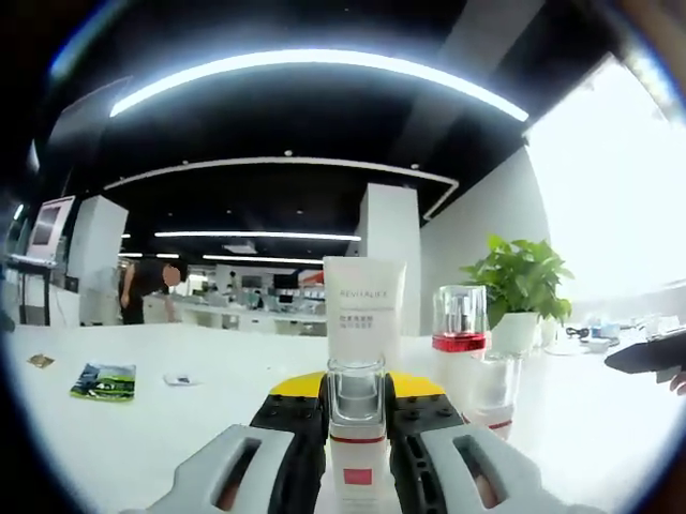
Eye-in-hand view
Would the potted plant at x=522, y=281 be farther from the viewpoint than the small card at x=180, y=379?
yes
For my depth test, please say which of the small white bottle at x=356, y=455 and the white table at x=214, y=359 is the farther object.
Of the small white bottle at x=356, y=455 and the white table at x=214, y=359, the one farther from the camera is the white table.
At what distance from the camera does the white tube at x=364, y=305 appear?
The distance between the lens and the white tube at x=364, y=305 is 5.9 inches.
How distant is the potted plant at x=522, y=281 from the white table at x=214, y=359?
A string stretched from the white table at x=214, y=359 to the potted plant at x=522, y=281 would measure 31.0 inches.
